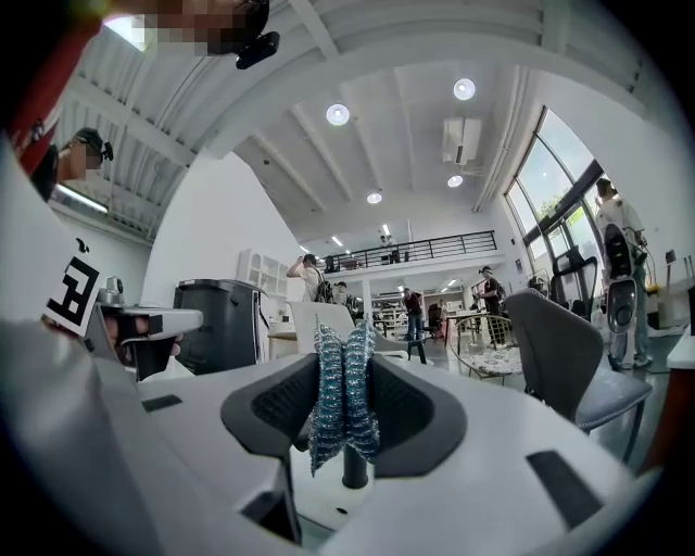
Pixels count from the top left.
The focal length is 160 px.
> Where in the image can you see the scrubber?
(344, 393)
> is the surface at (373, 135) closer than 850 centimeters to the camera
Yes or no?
Yes
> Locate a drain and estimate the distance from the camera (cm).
No drain in view
